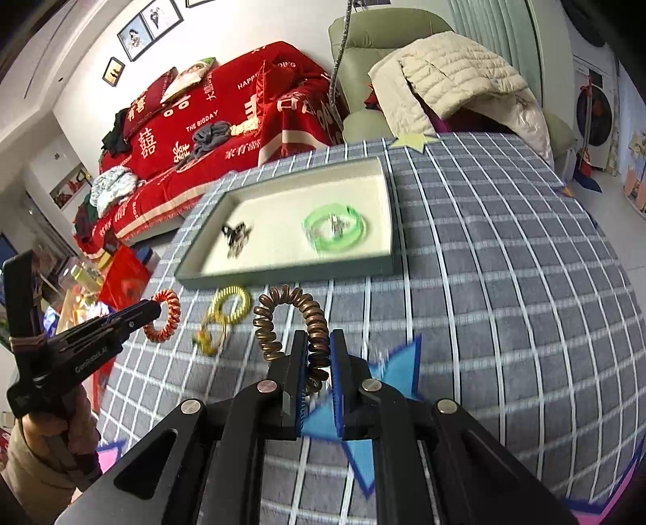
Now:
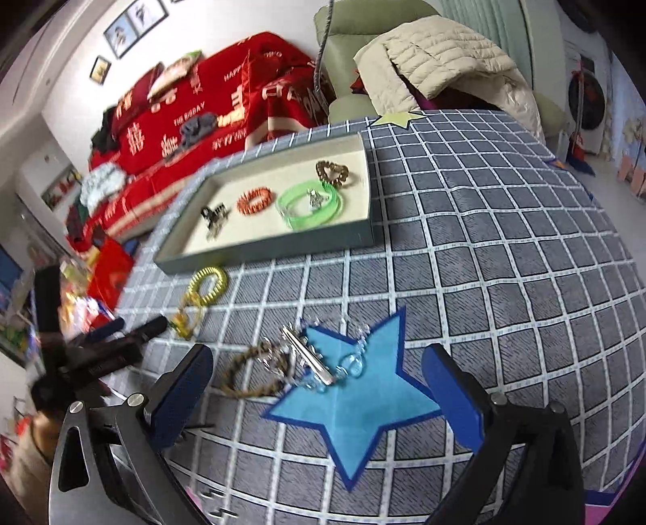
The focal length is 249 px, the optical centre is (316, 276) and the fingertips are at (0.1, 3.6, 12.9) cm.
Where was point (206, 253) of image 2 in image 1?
[229, 275]
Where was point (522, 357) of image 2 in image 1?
[522, 380]
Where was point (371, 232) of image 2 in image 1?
[391, 262]
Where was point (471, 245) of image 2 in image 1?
[481, 275]
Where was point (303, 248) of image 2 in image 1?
[326, 274]
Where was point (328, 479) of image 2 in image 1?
[348, 488]
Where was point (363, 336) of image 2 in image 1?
[383, 359]
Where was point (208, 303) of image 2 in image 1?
[232, 322]
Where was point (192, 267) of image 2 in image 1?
[215, 285]
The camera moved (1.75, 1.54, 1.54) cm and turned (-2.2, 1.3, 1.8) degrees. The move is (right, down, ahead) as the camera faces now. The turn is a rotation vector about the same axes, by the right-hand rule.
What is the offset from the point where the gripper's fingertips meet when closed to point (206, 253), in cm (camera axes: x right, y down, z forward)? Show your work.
Match in image 1: (229, 275)
Lens distortion: too large to triangulate
Depth by eye ≈ 26.2 cm
Right of the camera ≈ -12.5 cm
Down from the camera ≈ -2.5 cm
From the fingertips = (right, down, depth) − fingertips = (-12.5, -2.5, 26.2) − (0.1, 3.6, 12.9) = (-12.6, -6.1, 13.3) cm
Between the fingers? no
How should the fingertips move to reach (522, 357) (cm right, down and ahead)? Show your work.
Match in image 1: (522, 380)
Lens distortion: too large to triangulate
Depth by eye ≈ 12.6 cm
Right of the camera ≈ 14.9 cm
Down from the camera ≈ 5.9 cm
From the fingertips = (right, down, depth) − fingertips = (14.9, 5.9, 12.6) − (0.1, 3.6, 12.9) = (14.8, 2.3, -0.3) cm
Between the fingers? no
